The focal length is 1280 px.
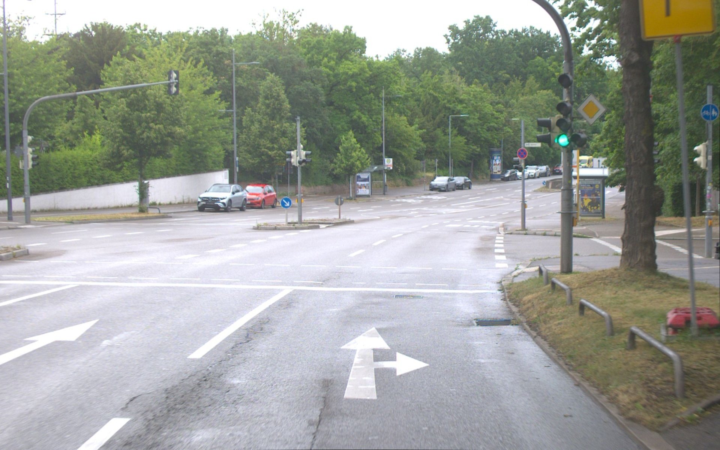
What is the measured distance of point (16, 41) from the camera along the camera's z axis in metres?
67.1

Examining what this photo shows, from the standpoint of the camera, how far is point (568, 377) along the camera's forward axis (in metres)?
10.9

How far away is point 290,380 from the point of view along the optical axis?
1067cm

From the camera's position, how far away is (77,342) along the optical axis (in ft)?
42.0

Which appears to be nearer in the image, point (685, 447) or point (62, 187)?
point (685, 447)

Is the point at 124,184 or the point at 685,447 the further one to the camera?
the point at 124,184

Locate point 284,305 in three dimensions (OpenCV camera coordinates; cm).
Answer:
(-99, 115, 1735)

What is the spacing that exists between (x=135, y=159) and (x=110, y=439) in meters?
58.6

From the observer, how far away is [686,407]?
885 centimetres

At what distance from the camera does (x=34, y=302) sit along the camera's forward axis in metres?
16.8

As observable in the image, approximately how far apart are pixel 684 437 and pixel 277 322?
7.55m

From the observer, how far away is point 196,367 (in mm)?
11049

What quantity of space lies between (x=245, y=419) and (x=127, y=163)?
190 feet

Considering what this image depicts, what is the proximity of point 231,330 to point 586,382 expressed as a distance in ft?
16.1

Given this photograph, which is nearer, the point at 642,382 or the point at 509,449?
the point at 509,449

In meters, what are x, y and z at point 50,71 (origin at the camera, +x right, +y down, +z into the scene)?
(-15.91, -7.67, 66.59)

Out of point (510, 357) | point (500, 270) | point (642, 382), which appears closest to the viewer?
point (642, 382)

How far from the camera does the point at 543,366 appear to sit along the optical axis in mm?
11759

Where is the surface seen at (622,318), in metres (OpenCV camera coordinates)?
(2.82, 1.03, 13.64)

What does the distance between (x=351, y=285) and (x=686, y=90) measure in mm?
30172

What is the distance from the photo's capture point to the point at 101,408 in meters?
8.99

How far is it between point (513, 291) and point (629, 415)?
1138 cm

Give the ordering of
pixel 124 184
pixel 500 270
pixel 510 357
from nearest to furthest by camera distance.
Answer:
pixel 510 357
pixel 500 270
pixel 124 184
